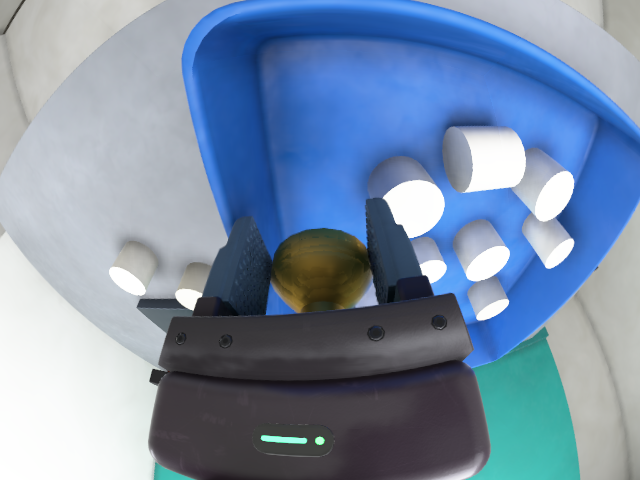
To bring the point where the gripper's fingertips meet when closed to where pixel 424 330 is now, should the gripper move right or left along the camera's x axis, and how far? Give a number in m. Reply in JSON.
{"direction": "right", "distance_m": 0.031}

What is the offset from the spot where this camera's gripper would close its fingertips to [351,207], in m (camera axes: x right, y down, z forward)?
(0.037, -0.032, 0.126)

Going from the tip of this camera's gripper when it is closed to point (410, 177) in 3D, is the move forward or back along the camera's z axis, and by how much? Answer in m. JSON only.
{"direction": "forward", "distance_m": 0.053}

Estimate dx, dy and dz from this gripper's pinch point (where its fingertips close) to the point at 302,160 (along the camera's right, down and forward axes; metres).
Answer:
(-0.013, -0.071, 0.087)

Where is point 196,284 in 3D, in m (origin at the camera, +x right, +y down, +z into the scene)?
(-0.171, 0.062, 0.302)

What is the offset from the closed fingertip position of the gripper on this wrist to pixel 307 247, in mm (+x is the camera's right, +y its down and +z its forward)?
(-3, 7, -12)

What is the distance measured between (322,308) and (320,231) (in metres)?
0.040

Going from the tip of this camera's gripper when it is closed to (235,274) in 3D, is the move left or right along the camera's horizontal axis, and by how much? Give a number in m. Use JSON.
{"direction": "left", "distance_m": 0.031}

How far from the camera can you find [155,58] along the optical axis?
0.141 meters

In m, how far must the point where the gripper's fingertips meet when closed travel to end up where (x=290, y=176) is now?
0.118

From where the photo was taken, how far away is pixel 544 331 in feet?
2.557

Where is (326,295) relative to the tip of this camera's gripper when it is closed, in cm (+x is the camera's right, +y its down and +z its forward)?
(0.6, 3.0, -1.5)

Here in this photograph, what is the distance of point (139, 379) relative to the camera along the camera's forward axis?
2.546 ft

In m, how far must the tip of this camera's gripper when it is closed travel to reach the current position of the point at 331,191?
0.122

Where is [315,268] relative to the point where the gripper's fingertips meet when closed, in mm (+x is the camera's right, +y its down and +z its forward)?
(1, 17, -14)

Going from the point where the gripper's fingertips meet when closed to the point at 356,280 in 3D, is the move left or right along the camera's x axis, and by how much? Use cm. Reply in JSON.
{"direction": "right", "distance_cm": 2.2}

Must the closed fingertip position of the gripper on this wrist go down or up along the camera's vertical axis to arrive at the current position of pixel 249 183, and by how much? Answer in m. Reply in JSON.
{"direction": "up", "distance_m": 0.035}

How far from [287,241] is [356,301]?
0.050 m

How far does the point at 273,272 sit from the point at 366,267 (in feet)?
0.165

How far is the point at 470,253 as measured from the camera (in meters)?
0.253
